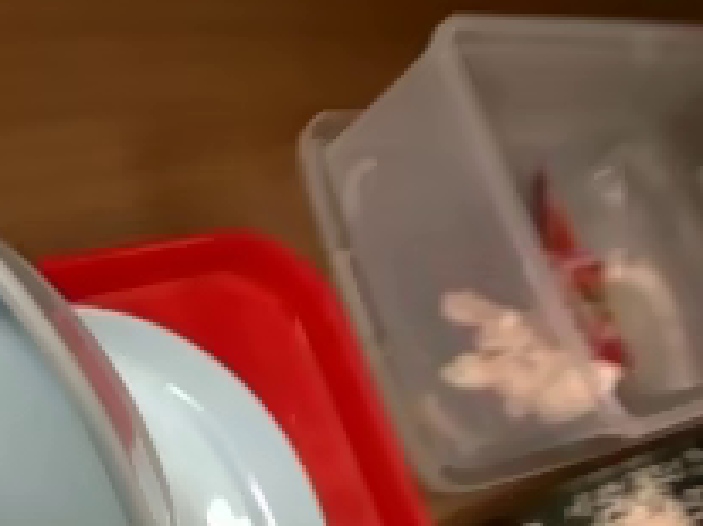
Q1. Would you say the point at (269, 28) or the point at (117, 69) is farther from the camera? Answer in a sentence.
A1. Comparing the point at (117, 69) and the point at (269, 28), the more distant object is the point at (269, 28).

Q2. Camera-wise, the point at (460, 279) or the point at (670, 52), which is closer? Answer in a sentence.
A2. In this photo, of the point at (460, 279) and the point at (670, 52), the one closer to the camera is the point at (460, 279).

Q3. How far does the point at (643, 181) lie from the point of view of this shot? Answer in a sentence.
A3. The range from the camera to the point at (643, 181) is 689 mm.

